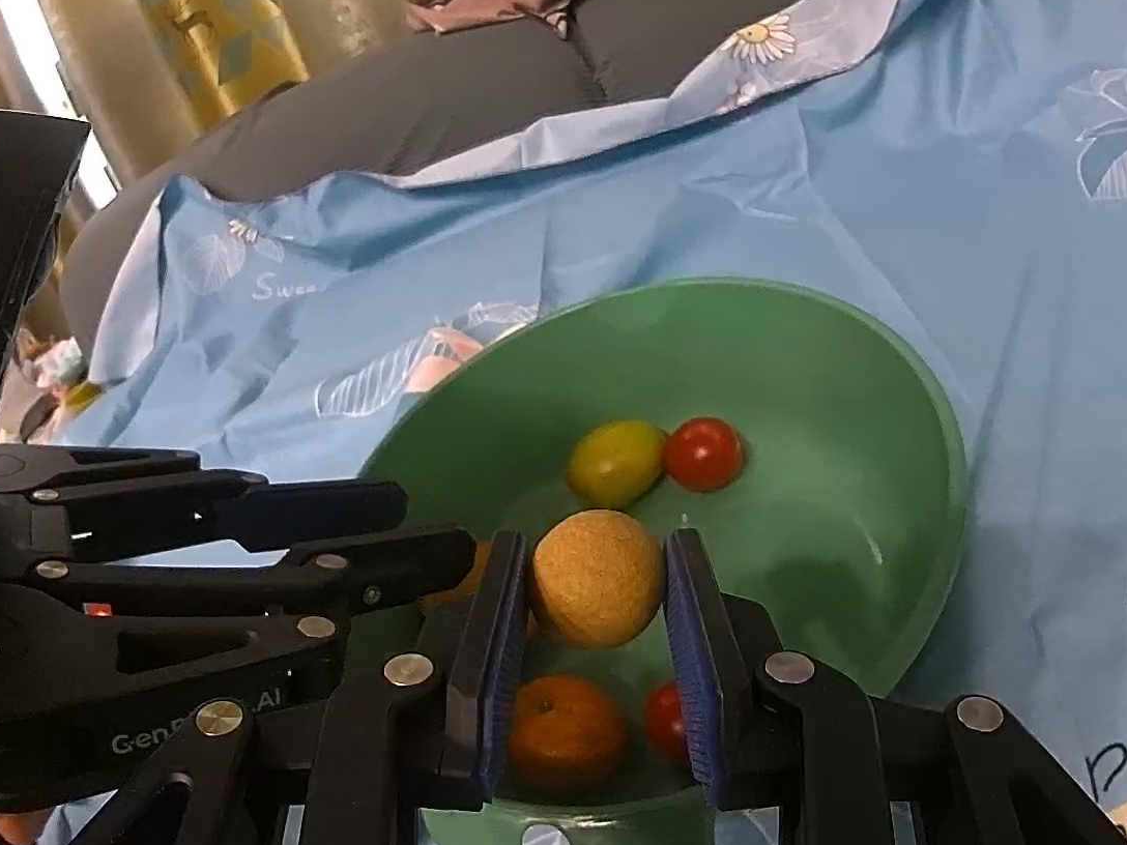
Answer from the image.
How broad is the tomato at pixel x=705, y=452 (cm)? about 3.2 cm
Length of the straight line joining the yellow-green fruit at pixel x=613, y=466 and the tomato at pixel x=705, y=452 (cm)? about 3.8 cm
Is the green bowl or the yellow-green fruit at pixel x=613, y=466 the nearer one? the green bowl
